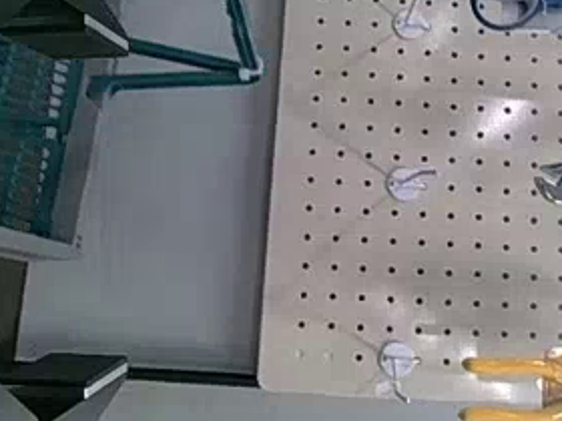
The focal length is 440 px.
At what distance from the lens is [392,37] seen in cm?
45.1

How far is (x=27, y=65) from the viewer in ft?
1.208

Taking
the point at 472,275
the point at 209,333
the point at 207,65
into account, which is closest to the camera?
the point at 207,65

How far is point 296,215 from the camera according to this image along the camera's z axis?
0.441 metres

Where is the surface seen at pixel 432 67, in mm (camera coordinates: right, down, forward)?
(161, -153, 443)

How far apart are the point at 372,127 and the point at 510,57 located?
170 mm

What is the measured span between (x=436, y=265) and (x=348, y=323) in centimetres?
10.6

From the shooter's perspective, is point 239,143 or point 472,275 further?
point 239,143

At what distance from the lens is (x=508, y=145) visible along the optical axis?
1.397 ft

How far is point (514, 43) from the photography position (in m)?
0.437

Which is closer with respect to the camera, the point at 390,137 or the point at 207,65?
the point at 207,65

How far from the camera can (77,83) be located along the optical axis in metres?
0.331

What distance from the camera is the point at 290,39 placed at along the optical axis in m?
0.464

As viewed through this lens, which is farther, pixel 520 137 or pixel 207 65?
pixel 520 137

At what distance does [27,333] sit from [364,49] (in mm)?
464

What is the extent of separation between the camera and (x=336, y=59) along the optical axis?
455 mm

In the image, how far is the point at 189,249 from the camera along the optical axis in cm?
48.1

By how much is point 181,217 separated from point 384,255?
22.0 centimetres

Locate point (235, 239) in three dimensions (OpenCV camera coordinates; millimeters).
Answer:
(-47, 31, 477)

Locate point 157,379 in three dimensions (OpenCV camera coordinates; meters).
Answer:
(-0.119, 0.167, 0.442)

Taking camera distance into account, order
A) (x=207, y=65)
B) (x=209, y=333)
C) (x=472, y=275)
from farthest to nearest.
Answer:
(x=209, y=333) > (x=472, y=275) > (x=207, y=65)

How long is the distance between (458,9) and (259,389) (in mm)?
450

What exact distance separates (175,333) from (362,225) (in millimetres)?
225
